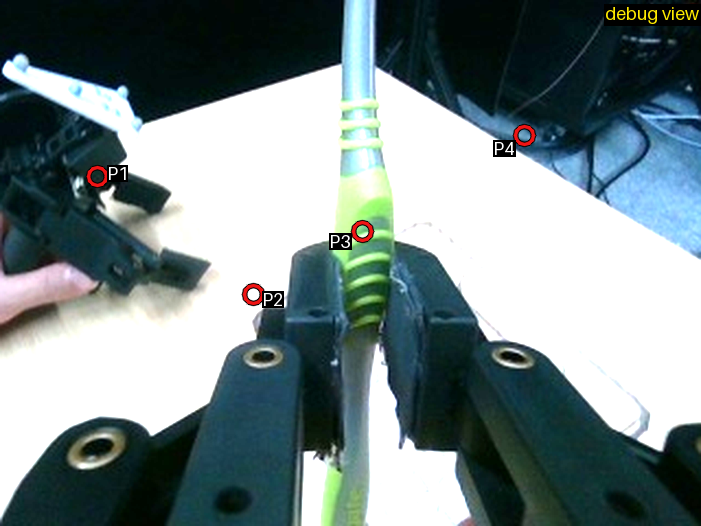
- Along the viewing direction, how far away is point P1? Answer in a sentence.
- Its depth is about 27.7 cm.
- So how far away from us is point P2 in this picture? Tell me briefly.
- About 33.4 cm.
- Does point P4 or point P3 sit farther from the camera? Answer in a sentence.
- It's point P4.
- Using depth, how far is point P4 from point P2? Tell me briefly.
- About 175.8 cm.
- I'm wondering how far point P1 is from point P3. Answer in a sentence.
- I get 24.5 cm.
